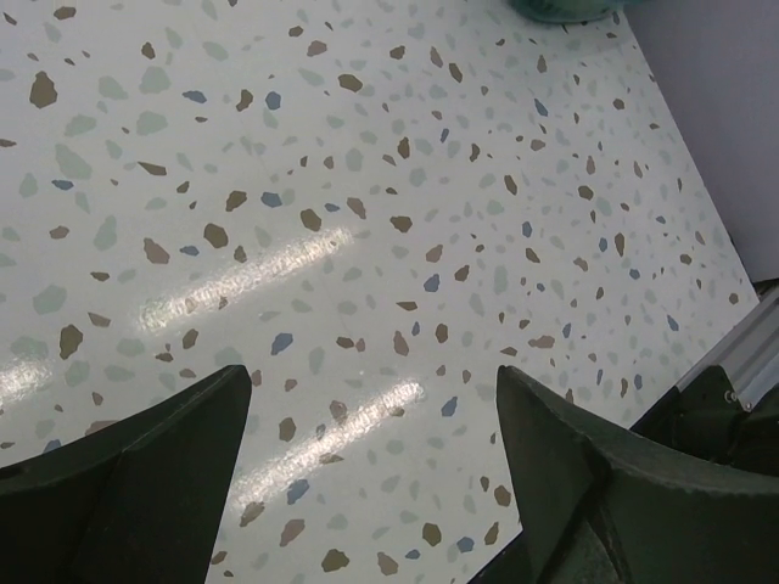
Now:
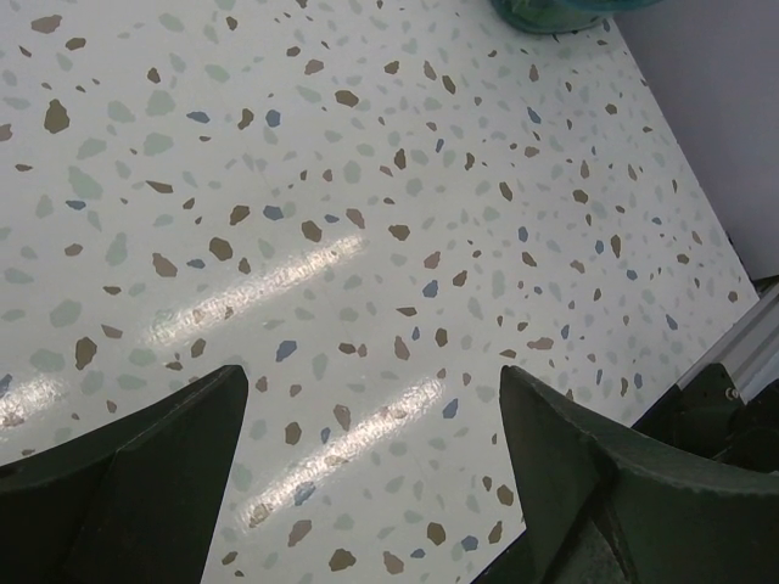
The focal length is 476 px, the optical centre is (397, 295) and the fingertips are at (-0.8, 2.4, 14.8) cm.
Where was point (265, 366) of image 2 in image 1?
[260, 359]
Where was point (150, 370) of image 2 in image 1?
[139, 361]
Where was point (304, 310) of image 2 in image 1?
[302, 302]
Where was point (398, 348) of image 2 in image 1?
[397, 343]
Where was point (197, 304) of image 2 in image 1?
[190, 293]
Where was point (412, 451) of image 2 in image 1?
[409, 450]
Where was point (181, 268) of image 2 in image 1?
[174, 254]
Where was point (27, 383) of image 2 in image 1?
[7, 373]
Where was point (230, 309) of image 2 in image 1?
[224, 299]
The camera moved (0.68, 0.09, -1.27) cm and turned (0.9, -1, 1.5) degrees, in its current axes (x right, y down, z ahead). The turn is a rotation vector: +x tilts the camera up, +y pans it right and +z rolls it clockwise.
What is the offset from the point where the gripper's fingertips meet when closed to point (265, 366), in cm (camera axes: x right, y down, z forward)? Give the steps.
In image 1: (260, 359)
Lens distortion: small
Corrected for the turn = (260, 359) rotated by (-0.9, 1, -1.5) degrees = (270, 370)
Parallax in x = 270 - 265 = 5 px, too small to triangulate
Depth by eye ~ 34.5 cm
Right of the camera = (x - centre x) * depth / focal length = (265 - 397) * 34.5 / 476 = -9.6 cm
Down from the camera = (y - centre y) * depth / focal length = (366 - 295) * 34.5 / 476 = 5.1 cm
Offset = (right, down, depth) - fingertips = (-9.6, 5.1, 34.5) - (-0.8, 2.4, 14.8) = (-8.8, 2.7, 19.7) cm
Between the fingers? no
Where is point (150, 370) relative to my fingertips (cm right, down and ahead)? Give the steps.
In image 1: (139, 361)
Lens distortion: small
Corrected for the turn = (139, 361) rotated by (-0.9, 1, -1.5) degrees = (151, 375)
Parallax in y = 375 - 370 = 5 px, too small to triangulate
Depth by eye ~ 31.5 cm
Right of the camera ~ -16.5 cm
Down from the camera ~ 5.0 cm
Offset = (right, down, depth) - fingertips = (-16.5, 5.0, 31.5) - (-0.8, 2.4, 14.8) = (-15.7, 2.6, 16.7) cm
Between the fingers? no
